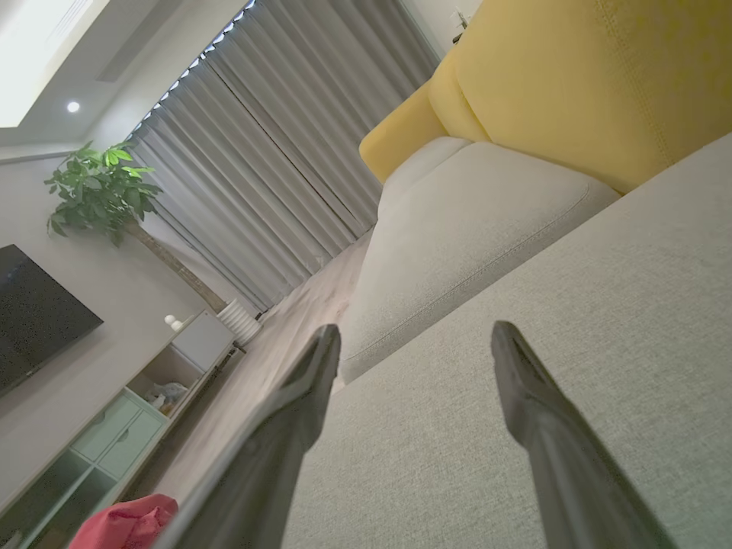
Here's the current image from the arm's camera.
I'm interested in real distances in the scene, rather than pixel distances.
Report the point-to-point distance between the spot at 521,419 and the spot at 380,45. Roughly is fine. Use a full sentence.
As the crow flies, the spot at 521,419 to the spot at 380,45 is 3.7 m.
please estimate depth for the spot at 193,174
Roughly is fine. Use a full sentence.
The spot at 193,174 has a depth from the camera of 3.8 m.
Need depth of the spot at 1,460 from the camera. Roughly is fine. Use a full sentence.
The spot at 1,460 is at a depth of 1.9 m.
